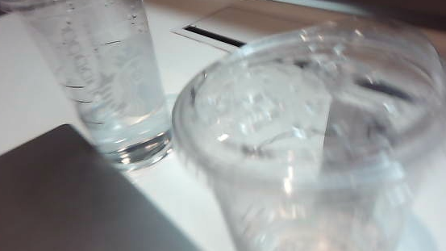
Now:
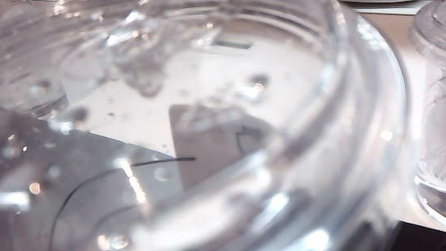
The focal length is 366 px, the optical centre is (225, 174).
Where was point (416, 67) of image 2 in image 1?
out of view
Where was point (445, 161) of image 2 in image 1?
out of view
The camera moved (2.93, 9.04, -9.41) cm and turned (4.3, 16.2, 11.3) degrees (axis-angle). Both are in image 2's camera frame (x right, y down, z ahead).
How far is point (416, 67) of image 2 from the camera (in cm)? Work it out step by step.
Match in image 1: out of view, so can't triangulate
Depth by eye ≈ 34.9 cm
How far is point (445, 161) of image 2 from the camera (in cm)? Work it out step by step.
Match in image 1: out of view, so can't triangulate
Depth by eye ≈ 18.6 cm
